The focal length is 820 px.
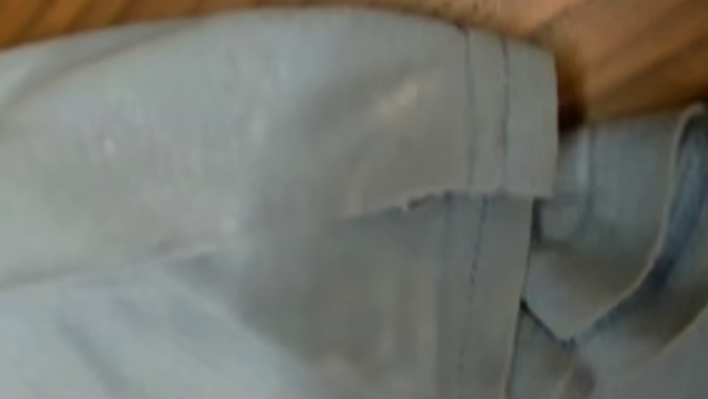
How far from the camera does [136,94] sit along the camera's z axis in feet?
0.57

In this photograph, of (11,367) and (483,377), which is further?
(11,367)

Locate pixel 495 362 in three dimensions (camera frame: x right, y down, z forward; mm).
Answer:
(26, 30, 153)

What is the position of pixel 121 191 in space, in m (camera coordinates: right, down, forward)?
(-0.053, -0.002, 0.179)

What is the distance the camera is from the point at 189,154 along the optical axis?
0.17 metres

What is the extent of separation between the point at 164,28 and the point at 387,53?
0.177ft

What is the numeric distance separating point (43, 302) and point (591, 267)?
14.2 centimetres

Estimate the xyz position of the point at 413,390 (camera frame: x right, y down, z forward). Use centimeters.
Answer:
(1.1, 3.8, 16.2)

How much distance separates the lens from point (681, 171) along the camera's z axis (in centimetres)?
15.4

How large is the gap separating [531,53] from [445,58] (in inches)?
0.57

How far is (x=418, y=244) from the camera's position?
156mm

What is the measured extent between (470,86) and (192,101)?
2.35 inches

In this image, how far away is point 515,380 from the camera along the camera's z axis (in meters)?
0.16

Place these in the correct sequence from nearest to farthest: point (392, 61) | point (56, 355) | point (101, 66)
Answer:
point (392, 61) < point (101, 66) < point (56, 355)

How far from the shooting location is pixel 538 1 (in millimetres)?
165

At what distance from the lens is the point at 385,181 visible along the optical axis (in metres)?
0.15

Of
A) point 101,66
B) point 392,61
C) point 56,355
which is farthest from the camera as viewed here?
point 56,355

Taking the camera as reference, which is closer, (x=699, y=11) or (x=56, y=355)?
(x=699, y=11)

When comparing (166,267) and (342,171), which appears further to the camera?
(166,267)

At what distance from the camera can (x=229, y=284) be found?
0.573 feet

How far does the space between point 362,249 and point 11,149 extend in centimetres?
8.9

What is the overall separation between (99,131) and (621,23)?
0.11 metres

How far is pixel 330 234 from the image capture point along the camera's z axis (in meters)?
0.16
